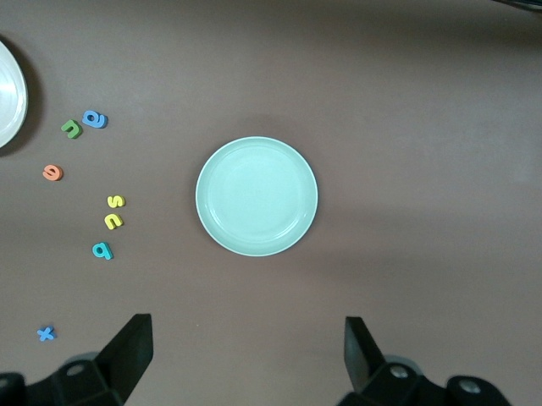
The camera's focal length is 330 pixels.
Query: How far off is the spot at pixel (122, 102) from whoever took this picture, in cm?
Result: approx. 52.6 cm
Query: How far off is the green plate seen at (257, 196) from whoever took this picture, in cm?
Result: approx. 55.5 cm
Query: How far off is the spot at pixel (145, 133) from whoever took this picture, in cm?
Result: approx. 53.6 cm
Query: How far off is the spot at pixel (295, 68) from whoever took this picture, in cm?
Result: approx. 52.5 cm
Query: How far off is the spot at pixel (293, 192) from whoever took this picture, in cm?
Result: approx. 55.4 cm
Query: How far off is the spot at pixel (412, 278) from whoever took this picture, in cm?
Result: approx. 59.5 cm
